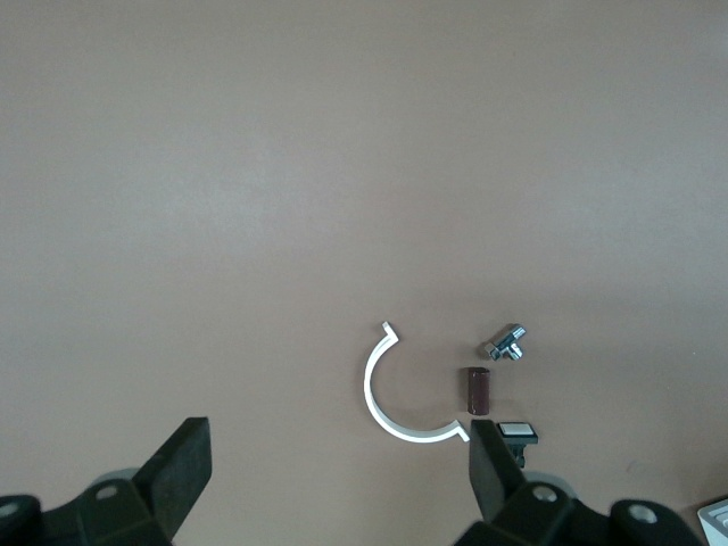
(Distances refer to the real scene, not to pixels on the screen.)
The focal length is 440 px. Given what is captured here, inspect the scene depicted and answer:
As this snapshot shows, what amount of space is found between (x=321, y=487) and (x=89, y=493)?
0.593 m

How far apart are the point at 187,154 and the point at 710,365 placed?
2.604 ft

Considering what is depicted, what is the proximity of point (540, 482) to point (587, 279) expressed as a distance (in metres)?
0.568

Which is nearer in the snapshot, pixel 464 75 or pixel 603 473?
pixel 464 75

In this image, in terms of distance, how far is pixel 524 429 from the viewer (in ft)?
2.011

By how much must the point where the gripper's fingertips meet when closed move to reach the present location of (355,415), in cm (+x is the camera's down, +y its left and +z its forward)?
(13.7, 0.7, 47.2)

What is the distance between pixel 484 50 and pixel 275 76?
28.4 cm

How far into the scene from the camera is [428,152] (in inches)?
23.72

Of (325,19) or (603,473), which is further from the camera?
(603,473)

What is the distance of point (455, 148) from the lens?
1.972ft

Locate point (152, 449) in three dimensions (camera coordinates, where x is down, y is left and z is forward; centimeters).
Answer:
(25.5, 31.9, 64.9)

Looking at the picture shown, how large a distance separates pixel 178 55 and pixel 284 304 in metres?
0.372

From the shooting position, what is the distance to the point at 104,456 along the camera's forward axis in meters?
0.652

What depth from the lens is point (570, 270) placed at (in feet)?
2.005

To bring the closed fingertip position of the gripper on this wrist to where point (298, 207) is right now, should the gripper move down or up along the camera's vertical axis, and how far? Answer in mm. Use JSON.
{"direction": "up", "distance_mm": 160}

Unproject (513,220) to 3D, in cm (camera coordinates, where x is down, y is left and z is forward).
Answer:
(-8.0, -20.1, 60.7)

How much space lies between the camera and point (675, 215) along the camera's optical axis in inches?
23.67

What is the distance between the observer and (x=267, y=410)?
63.9 centimetres

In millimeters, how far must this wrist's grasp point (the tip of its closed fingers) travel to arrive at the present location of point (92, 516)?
83

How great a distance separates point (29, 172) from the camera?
61.7cm

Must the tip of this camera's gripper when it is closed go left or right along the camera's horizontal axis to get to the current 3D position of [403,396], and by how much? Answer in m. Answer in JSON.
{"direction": "right", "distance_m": 0.061}

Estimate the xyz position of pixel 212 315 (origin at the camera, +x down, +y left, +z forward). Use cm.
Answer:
(5.4, 22.2, 62.9)

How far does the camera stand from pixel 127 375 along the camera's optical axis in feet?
2.100

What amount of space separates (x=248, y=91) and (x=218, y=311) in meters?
0.308
